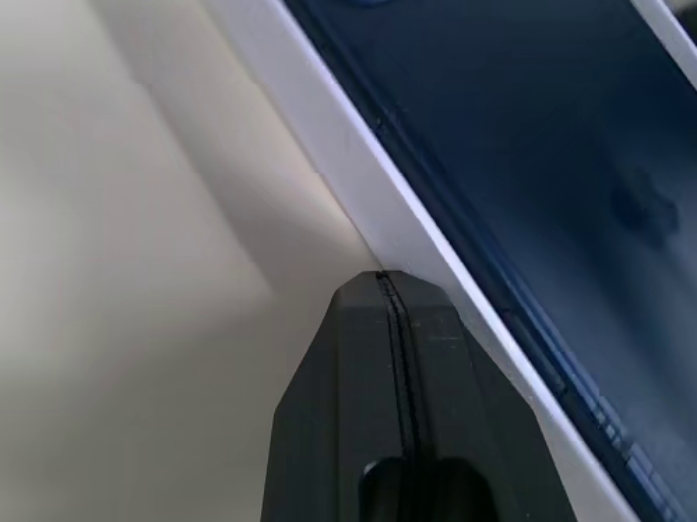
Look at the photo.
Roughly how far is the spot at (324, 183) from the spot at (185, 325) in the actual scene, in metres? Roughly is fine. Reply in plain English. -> The estimated distance from the spot at (185, 325) to the spot at (324, 183) is 0.04 m.
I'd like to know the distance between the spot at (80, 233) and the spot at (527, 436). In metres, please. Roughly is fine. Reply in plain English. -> The spot at (527, 436) lies at a distance from the spot at (80, 233) of about 0.07 m.
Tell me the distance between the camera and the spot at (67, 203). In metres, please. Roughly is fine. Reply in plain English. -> The camera sees the spot at (67, 203) at a depth of 0.09 m.
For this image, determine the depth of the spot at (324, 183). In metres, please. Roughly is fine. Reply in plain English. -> Relative to the camera, the spot at (324, 183) sits at a depth of 0.10 m.
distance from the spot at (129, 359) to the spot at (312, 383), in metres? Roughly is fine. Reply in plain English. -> The spot at (129, 359) and the spot at (312, 383) sit about 0.03 m from each other.
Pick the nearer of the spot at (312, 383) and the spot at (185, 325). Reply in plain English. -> Weighing the spot at (312, 383) against the spot at (185, 325) for camera distance, the nearer is the spot at (312, 383).
